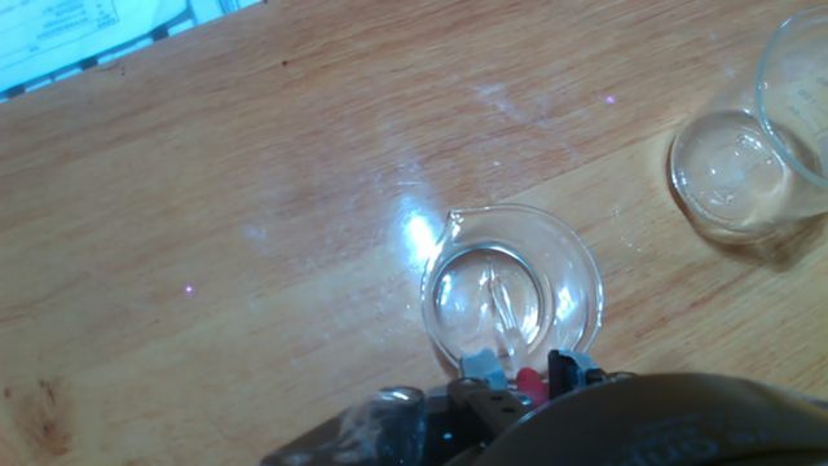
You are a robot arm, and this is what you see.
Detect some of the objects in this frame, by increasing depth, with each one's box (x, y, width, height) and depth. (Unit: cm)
clear glass beaker: [422, 205, 181, 174]; 31.3 cm
clear glass beaker: [669, 5, 159, 229]; 32.5 cm

